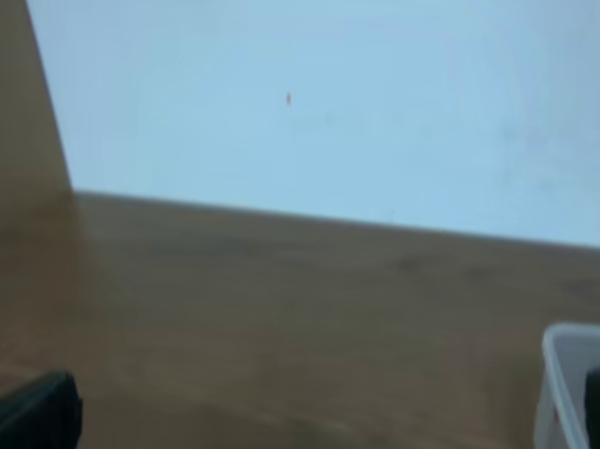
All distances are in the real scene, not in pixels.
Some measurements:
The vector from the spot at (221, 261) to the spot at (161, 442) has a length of twenty-five centimetres.
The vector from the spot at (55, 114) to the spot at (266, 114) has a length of thirty-two centimetres.
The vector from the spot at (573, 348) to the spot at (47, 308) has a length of forty-eight centimetres.
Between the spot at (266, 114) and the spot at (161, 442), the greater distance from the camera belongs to the spot at (266, 114).
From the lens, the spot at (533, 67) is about fifty-two centimetres away.
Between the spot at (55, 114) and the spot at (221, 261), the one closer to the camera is the spot at (221, 261).
